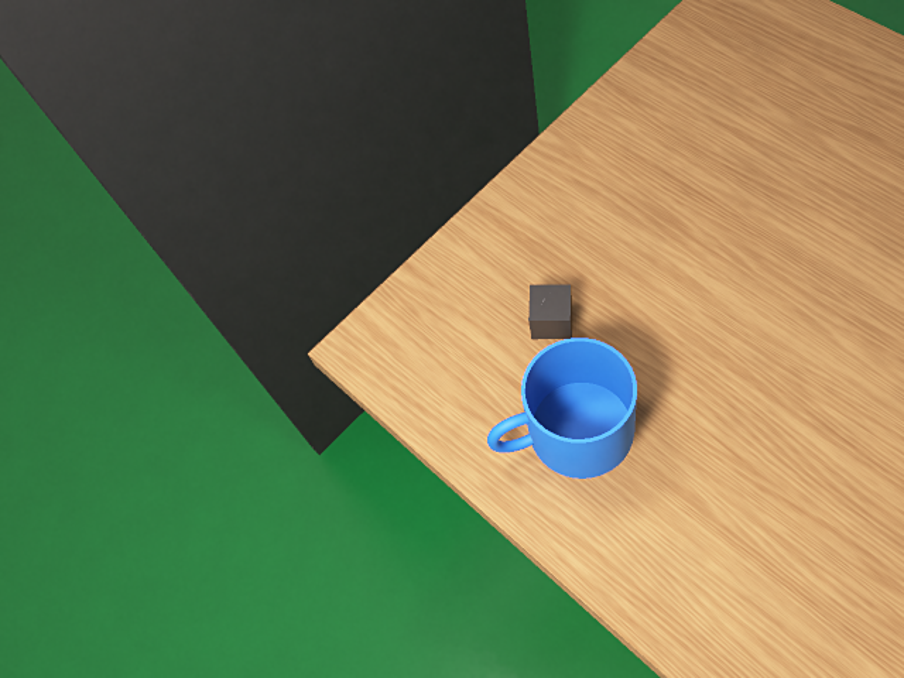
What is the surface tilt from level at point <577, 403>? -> 0°
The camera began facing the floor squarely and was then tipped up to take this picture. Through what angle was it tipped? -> 29°
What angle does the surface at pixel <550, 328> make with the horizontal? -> 90°
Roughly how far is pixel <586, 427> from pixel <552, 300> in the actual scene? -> 11.8 cm
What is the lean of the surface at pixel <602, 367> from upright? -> 0°
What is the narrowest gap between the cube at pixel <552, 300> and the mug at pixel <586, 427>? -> 4.3 cm
